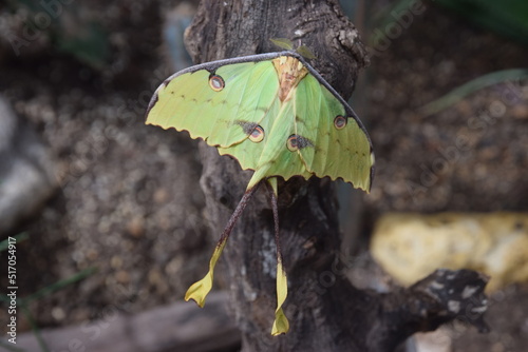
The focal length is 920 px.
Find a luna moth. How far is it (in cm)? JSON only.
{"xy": [266, 133], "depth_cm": 42.1}
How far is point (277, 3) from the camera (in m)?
0.445
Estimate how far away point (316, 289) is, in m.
0.508
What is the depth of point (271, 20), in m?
0.445
